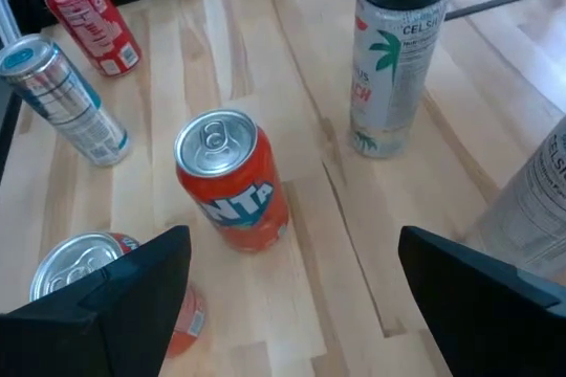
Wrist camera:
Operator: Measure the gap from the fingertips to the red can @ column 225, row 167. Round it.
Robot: Measured from the fingertips, the red can @ column 225, row 167 is 11 cm away.
